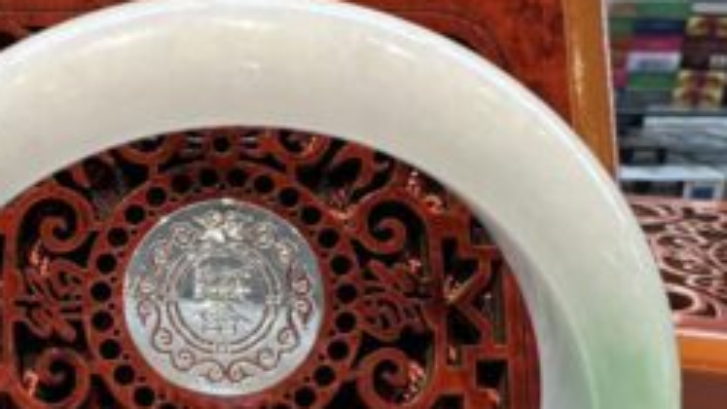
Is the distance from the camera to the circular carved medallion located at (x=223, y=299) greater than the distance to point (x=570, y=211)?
Yes.
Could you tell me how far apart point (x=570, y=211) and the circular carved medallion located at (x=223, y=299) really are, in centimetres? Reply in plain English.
I get 5.3 cm.
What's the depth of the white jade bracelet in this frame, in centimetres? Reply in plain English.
14.9 cm or so.
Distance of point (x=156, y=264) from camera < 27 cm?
Yes.
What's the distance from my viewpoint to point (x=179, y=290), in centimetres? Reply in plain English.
It's 19.6 cm away.
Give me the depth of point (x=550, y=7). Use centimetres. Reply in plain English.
I'd estimate 19.3 cm.
